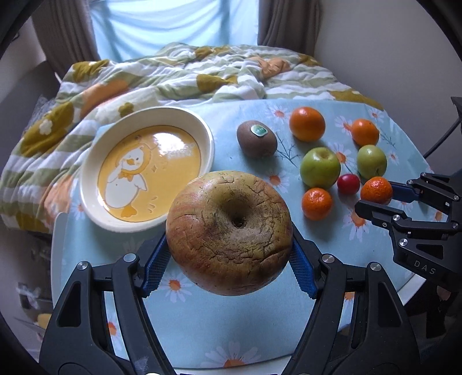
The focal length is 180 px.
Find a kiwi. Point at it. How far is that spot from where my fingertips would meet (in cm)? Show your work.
Where the fingertips would meet: at (229, 223), depth: about 13.1 cm
Kiwi: at (256, 139), depth: about 21.9 cm
Ahead = object depth - fingertip depth = 21.9 - 13.1 = 8.8 cm
Right of the fingertips: about 3.4 cm
Down from the fingertips: about -8.2 cm
Straight-line distance = sqrt(ahead^2 + right^2 + down^2) = sqrt(8.8^2 + 3.4^2 + (-8.2)^2) = 12.5 cm
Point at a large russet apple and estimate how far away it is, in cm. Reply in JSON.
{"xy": [229, 232], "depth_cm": 8.2}
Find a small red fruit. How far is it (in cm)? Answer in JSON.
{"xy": [348, 184], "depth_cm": 19.7}
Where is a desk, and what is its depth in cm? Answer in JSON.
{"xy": [202, 317], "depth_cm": 13.7}
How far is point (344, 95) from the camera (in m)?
0.548
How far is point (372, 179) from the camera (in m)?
0.136
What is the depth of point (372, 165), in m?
0.196
